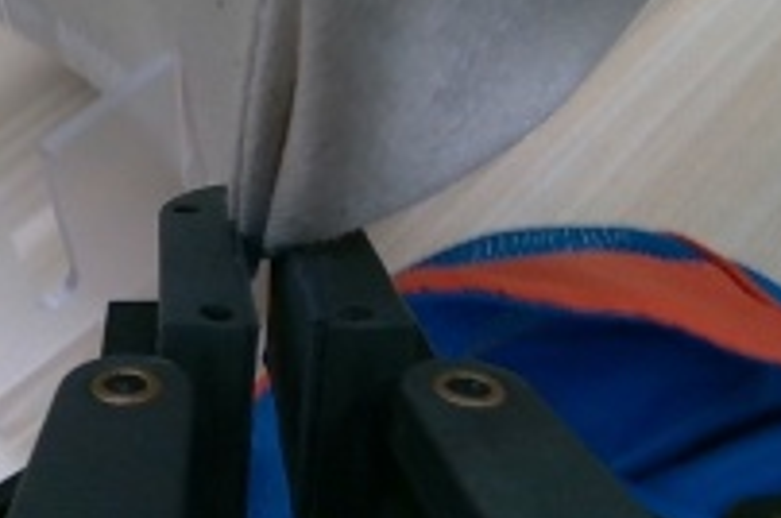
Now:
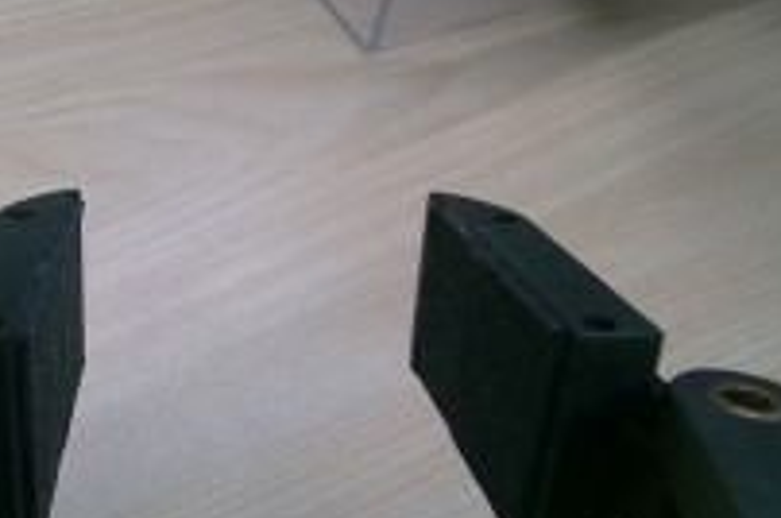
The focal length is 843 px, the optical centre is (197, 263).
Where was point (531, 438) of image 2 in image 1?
on the gripper
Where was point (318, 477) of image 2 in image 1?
out of view
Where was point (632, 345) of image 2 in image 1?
on the gripper
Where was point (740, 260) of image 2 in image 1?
out of view
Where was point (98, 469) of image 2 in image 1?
out of view
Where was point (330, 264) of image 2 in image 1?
out of view
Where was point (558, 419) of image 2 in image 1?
on the gripper
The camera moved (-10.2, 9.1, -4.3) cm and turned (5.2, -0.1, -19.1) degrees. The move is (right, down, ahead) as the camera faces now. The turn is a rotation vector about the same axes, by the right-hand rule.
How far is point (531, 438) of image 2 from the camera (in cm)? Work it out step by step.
Match in image 1: it moves with the camera, so can't triangulate
Estimated depth ~ 8.1 cm
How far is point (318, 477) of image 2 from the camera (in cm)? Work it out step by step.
Match in image 1: out of view, so can't triangulate
Estimated depth ~ 16.0 cm
